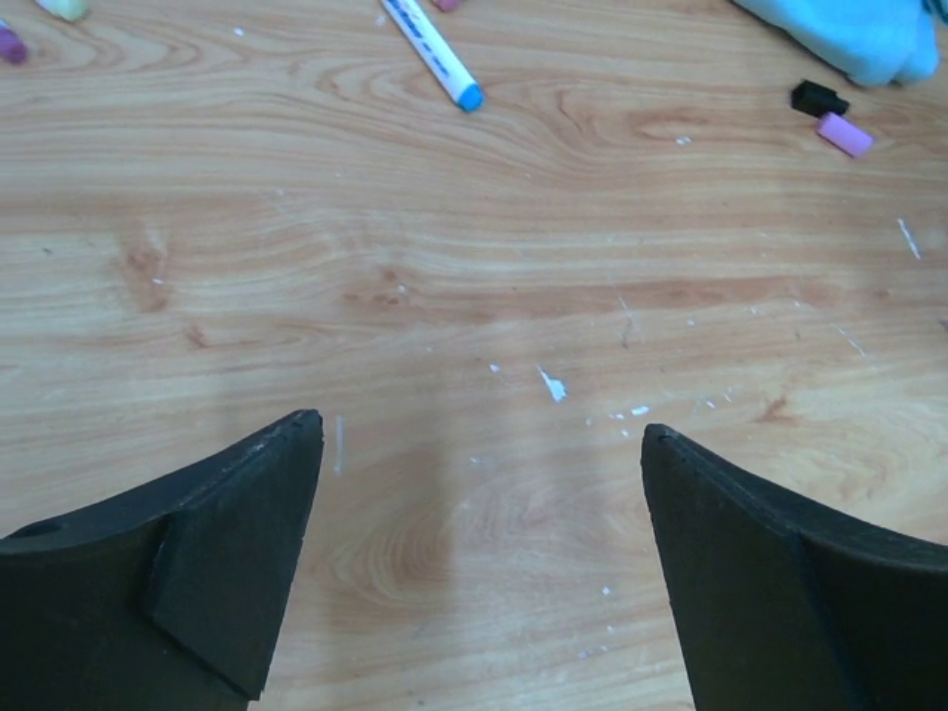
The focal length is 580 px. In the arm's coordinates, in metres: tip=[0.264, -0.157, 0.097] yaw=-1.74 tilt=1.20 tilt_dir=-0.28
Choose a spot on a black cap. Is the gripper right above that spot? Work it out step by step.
Black cap: at (815, 99)
Where the gripper would land: (422, 471)
Gap right in the image: about 0.213 m
Gap up in the image: about 0.223 m
Image right, in the arm's axes = (cos(yaw), sin(yaw)) = (cos(-1.74), sin(-1.74)) = (-0.168, -0.986)
Image up, in the arm's axes = (-sin(yaw), cos(yaw)) = (0.986, -0.168)
Move = gap right * image right + gap up * image up = 0.213 * (-0.168, -0.986) + 0.223 * (0.986, -0.168) = (0.184, -0.247) m
Goal = tip + move = (0.264, -0.157) + (0.184, -0.247) = (0.448, -0.404) m
Distance to move = sqrt(0.184^2 + (-0.247)^2) = 0.308 m
Lined up (within 0.02 m)? 0.308 >= 0.02, so no
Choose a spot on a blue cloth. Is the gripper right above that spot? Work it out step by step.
Blue cloth: at (877, 40)
Where the gripper would land: (422, 471)
Gap right in the image: about 0.245 m
Gap up in the image: about 0.257 m
Image right, in the arm's axes = (cos(yaw), sin(yaw)) = (cos(-1.74), sin(-1.74)) = (-0.168, -0.986)
Image up, in the arm's axes = (-sin(yaw), cos(yaw)) = (0.986, -0.168)
Move = gap right * image right + gap up * image up = 0.245 * (-0.168, -0.986) + 0.257 * (0.986, -0.168) = (0.212, -0.285) m
Goal = tip + move = (0.264, -0.157) + (0.212, -0.285) = (0.476, -0.442) m
Distance to move = sqrt(0.212^2 + (-0.285)^2) = 0.355 m
Lined up (within 0.02 m)? 0.355 >= 0.02, so no
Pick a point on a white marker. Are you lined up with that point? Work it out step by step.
White marker: at (462, 80)
Where the gripper would land: (422, 471)
Gap right in the image: about 0.005 m
Gap up in the image: about 0.175 m
Image right, in the arm's axes = (cos(yaw), sin(yaw)) = (cos(-1.74), sin(-1.74)) = (-0.168, -0.986)
Image up, in the arm's axes = (-sin(yaw), cos(yaw)) = (0.986, -0.168)
Move = gap right * image right + gap up * image up = 0.005 * (-0.168, -0.986) + 0.175 * (0.986, -0.168) = (0.172, -0.034) m
Goal = tip + move = (0.264, -0.157) + (0.172, -0.034) = (0.436, -0.191) m
Distance to move = sqrt(0.172^2 + (-0.034)^2) = 0.175 m
Lined up (within 0.02 m)? 0.175 >= 0.02, so no
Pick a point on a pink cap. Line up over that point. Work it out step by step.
Pink cap: at (848, 137)
Where the gripper would land: (422, 471)
Gap right in the image: about 0.235 m
Gap up in the image: about 0.204 m
Image right, in the arm's axes = (cos(yaw), sin(yaw)) = (cos(-1.74), sin(-1.74)) = (-0.168, -0.986)
Image up, in the arm's axes = (-sin(yaw), cos(yaw)) = (0.986, -0.168)
Move = gap right * image right + gap up * image up = 0.235 * (-0.168, -0.986) + 0.204 * (0.986, -0.168) = (0.162, -0.266) m
Goal = tip + move = (0.264, -0.157) + (0.162, -0.266) = (0.426, -0.423) m
Distance to move = sqrt(0.162^2 + (-0.266)^2) = 0.311 m
Already lined up (within 0.02 m)? 0.311 >= 0.02, so no
